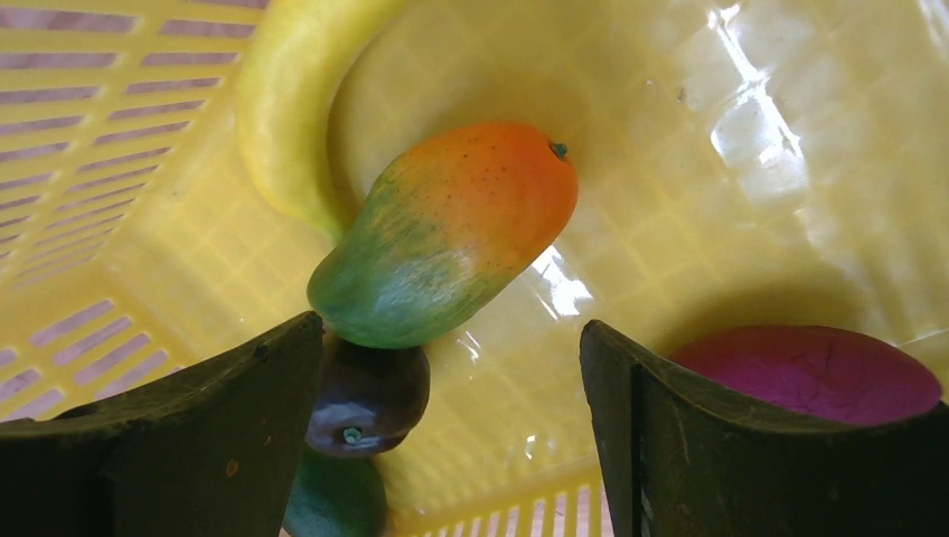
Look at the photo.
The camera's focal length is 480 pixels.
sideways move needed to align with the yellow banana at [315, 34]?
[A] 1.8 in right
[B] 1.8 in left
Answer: B
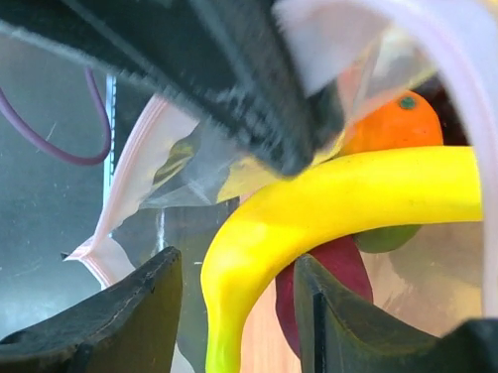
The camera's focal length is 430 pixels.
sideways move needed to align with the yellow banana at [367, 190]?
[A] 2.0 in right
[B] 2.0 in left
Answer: A
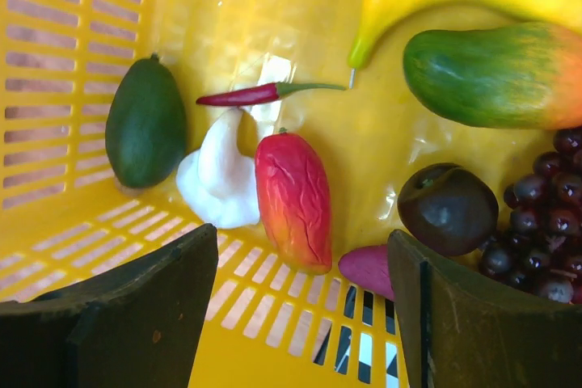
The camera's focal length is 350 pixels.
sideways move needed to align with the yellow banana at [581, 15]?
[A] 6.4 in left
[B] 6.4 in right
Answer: B
